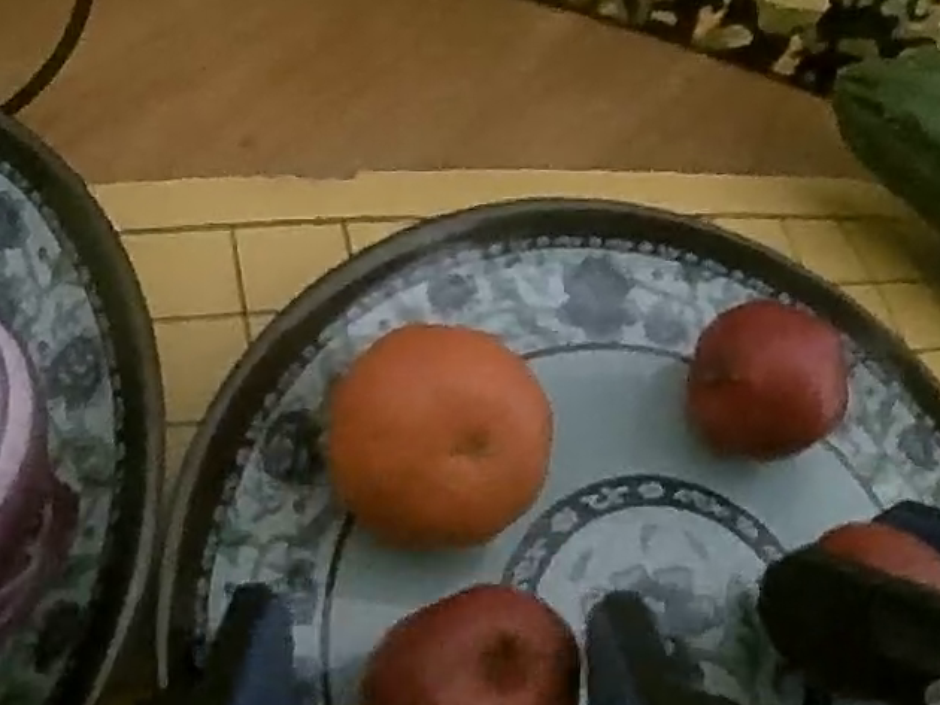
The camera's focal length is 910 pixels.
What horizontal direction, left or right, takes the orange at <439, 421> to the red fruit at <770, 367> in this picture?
right
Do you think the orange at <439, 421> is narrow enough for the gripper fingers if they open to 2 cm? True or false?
False.
